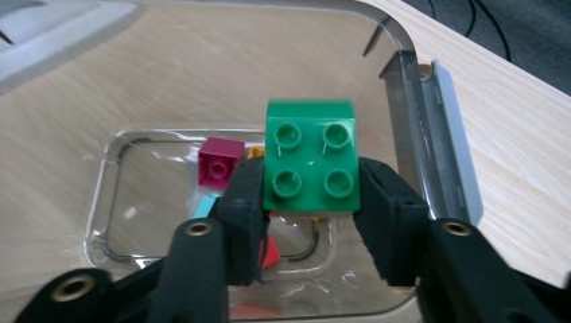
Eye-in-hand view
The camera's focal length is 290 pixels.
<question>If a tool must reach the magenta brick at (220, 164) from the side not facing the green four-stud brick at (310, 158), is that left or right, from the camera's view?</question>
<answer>Left</answer>
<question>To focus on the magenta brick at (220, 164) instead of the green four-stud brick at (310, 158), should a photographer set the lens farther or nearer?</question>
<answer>Farther</answer>
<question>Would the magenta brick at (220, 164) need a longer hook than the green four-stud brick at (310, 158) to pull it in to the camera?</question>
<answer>Yes</answer>
